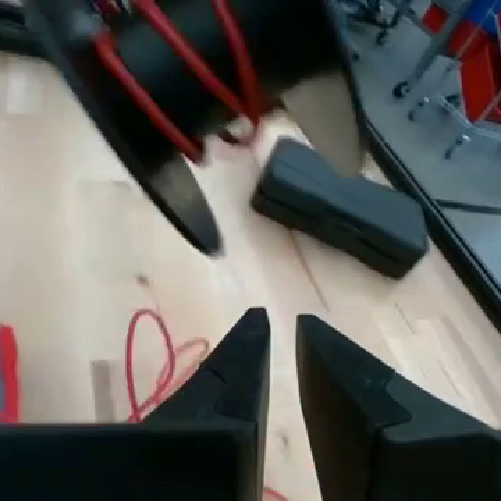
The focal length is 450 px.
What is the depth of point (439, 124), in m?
3.139
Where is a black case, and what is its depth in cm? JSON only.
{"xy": [352, 213], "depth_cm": 37.8}
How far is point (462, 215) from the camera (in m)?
2.322
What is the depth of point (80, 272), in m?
0.283
